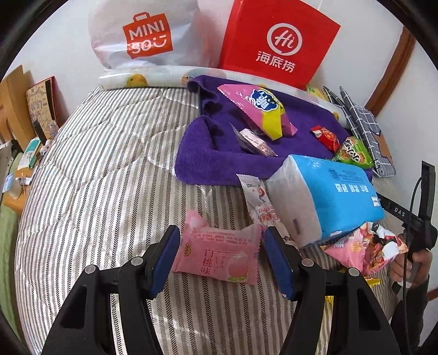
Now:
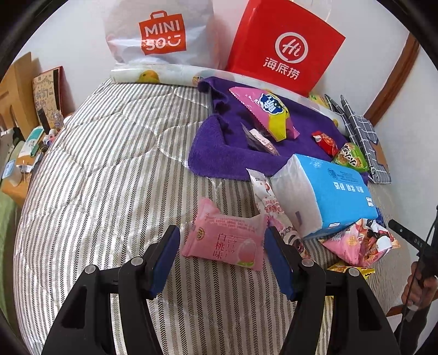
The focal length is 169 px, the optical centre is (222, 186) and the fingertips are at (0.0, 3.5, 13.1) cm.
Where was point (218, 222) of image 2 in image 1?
[205, 237]
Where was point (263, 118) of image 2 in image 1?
[256, 116]
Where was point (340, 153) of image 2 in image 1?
[342, 149]
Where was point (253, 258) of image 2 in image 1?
[246, 272]
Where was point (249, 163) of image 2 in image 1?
[240, 167]
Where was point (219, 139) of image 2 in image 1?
[206, 143]
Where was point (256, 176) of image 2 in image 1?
[248, 181]
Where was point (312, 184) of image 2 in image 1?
[310, 188]
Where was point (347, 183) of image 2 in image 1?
[350, 183]
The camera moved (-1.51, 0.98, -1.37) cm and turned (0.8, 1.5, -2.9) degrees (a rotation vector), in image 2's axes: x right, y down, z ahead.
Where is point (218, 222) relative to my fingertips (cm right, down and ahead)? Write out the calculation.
In image 1: (205, 237)
Lens distortion: small
Without the rotation = (205, 237) rotated by (-0.8, -1.5, 2.9) degrees = (198, 239)
Parallax in x = 198 - 218 = -20 px
Pixels from centre = 198 - 222 = -24 px
Depth = (focal length · move right - pixels from centre · move ahead) / parallax = (169 · (-1.51) - (-24) · (-1.37)) / (-20) = (-255.19 - 32.88) / (-20) = -288.07 / (-20) = 14.4 cm
Right of the camera = (x - centre x) · depth / focal length = (218 - 222) · 14.4 / 169 = -0.3 cm
Down from the camera = (y - centre y) · depth / focal length = (222 - 186) · 14.4 / 169 = 3.1 cm
Offset = (right, down, depth) - fingertips = (-0.3, 3.1, 14.4) - (0.0, 3.5, 13.1) = (-0.3, -0.4, 1.3) cm
Between the fingers? maybe
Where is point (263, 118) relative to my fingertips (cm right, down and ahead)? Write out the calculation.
In image 1: (256, 116)
Lens distortion: small
Without the rotation = (256, 116) rotated by (-0.8, -1.5, 2.9) degrees = (255, 121)
Parallax in x = 255 - 263 = -8 px, too small to triangulate
Depth by eye ≈ 21.7 cm
Right of the camera ≈ 5.8 cm
Down from the camera ≈ -9.4 cm
Offset = (right, down, depth) - fingertips = (5.8, -9.4, 21.7) - (0.0, 3.5, 13.1) = (5.8, -12.9, 8.6) cm
Between the fingers? no
